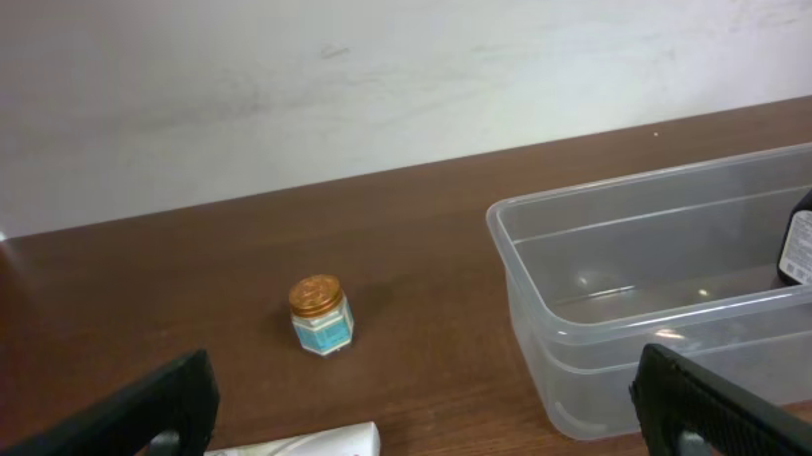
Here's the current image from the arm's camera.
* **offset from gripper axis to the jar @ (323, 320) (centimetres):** left by 8; down by 13
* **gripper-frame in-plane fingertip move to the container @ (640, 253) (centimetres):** right by 16; down by 10
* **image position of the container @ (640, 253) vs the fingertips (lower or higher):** higher
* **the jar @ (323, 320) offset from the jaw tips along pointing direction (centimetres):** 18
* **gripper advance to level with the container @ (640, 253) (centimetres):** 22
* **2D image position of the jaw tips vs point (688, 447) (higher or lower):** higher
